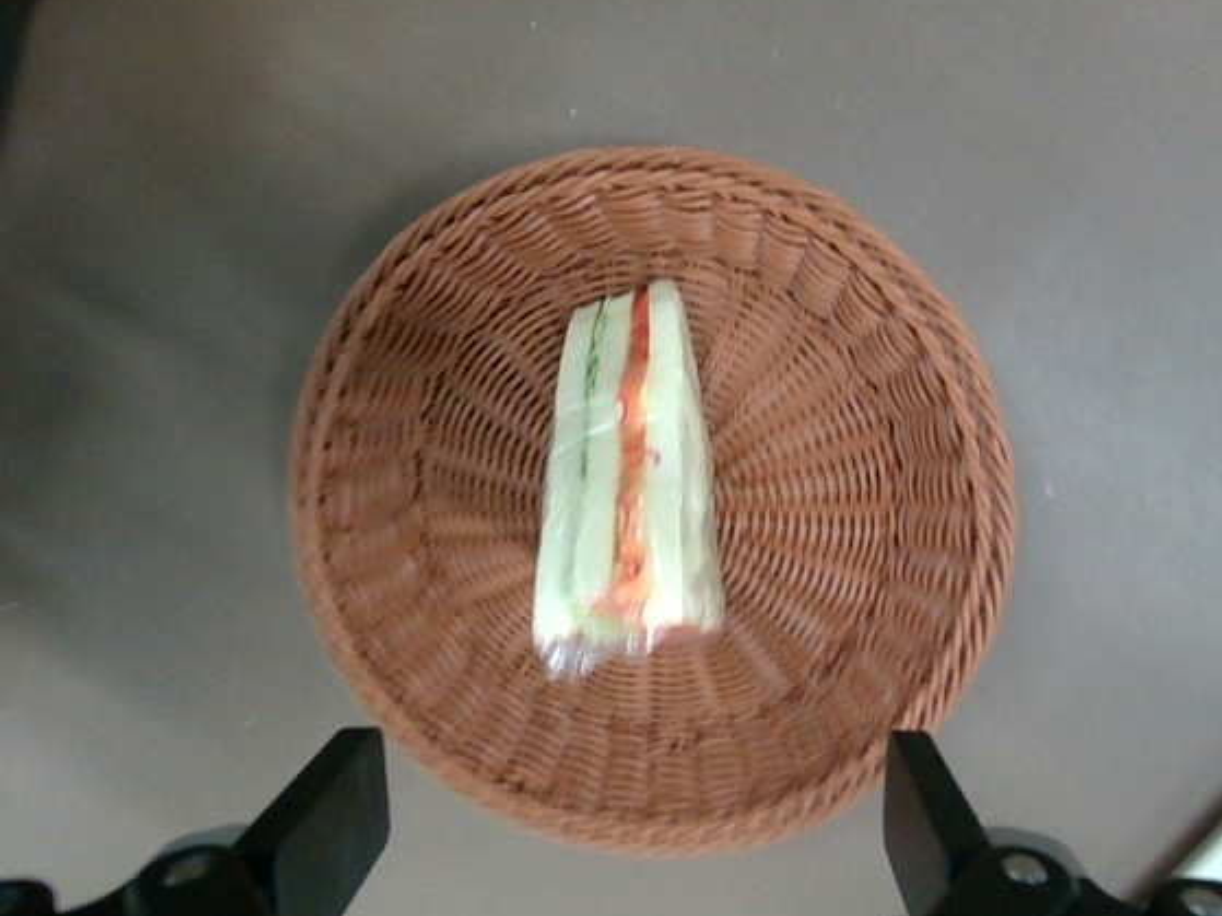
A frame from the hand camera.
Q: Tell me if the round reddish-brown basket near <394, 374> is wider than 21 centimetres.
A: Yes
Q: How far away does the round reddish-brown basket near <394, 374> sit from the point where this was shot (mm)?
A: 358
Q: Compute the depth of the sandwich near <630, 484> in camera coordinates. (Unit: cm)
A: 29.0
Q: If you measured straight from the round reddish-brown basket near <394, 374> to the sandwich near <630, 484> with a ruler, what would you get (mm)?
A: 134
